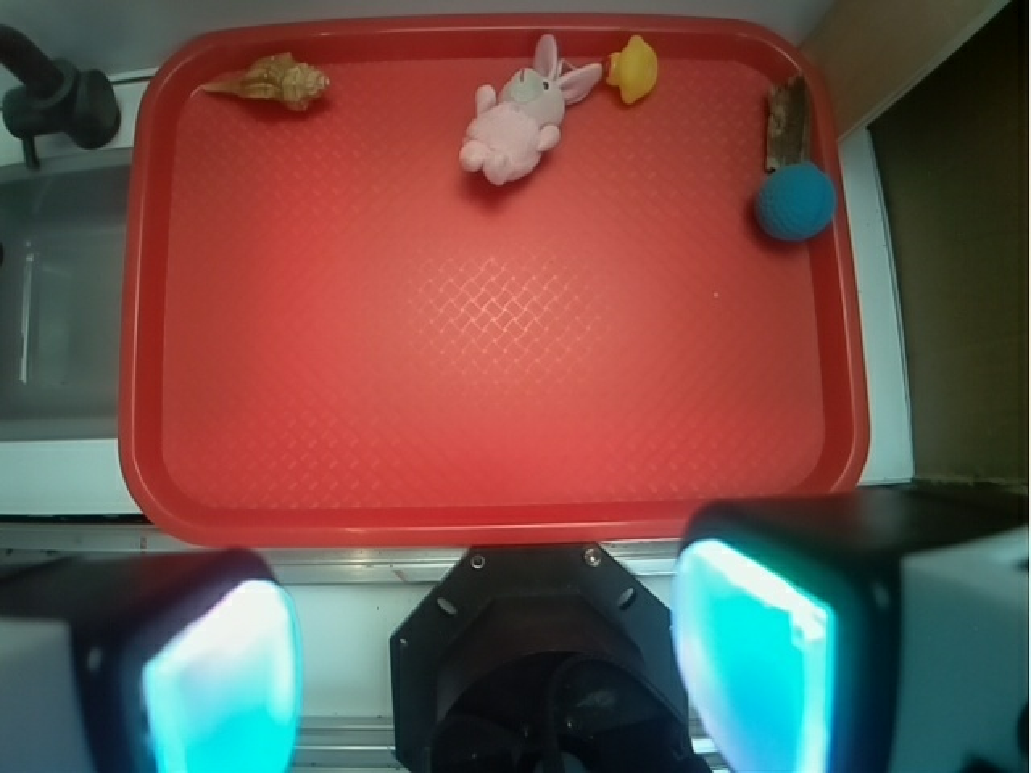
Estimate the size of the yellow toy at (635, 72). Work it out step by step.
True span ≈ 3.0 cm
Edge pixels: (618, 52), (651, 91)
Span in the image = sqrt((651 - 618)^2 + (91 - 52)^2) = 51 px
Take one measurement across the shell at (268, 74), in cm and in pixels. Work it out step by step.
True span ≈ 2.6 cm
Edge pixels: (263, 101), (272, 55)
Span in the image = sqrt((272 - 263)^2 + (101 - 55)^2) = 47 px
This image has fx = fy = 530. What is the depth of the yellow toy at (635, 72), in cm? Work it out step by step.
Depth = focal length * true span / span in the image = 530 * 3.0 / 51 = 31.2 cm
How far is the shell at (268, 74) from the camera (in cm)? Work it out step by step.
Depth = focal length * true span / span in the image = 530 * 2.6 / 47 = 29.3 cm
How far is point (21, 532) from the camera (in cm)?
29.3
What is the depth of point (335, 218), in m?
0.305
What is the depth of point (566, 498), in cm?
29.4
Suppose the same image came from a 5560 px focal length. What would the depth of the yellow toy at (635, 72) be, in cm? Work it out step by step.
Depth = focal length * true span / span in the image = 5560 * 3.0 / 51 = 327.1 cm
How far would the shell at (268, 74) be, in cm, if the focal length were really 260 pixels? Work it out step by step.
Depth = focal length * true span / span in the image = 260 * 2.6 / 47 = 14.4 cm
